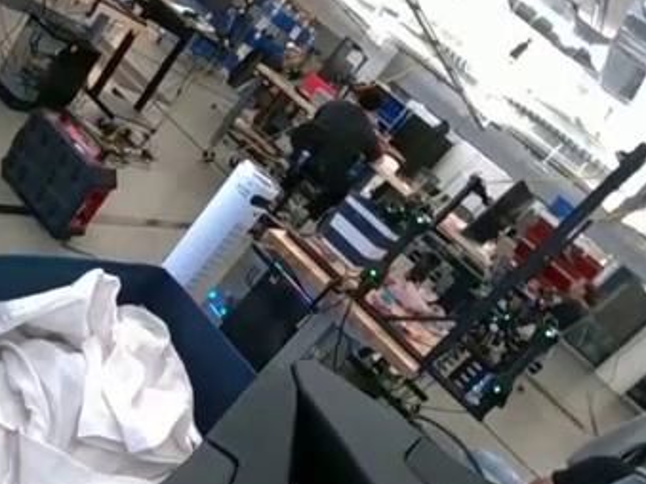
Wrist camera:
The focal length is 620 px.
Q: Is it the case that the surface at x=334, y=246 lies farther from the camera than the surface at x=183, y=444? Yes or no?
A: Yes.
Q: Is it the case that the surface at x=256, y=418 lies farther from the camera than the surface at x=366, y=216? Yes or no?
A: No.
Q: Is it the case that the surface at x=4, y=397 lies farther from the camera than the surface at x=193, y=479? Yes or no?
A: Yes.
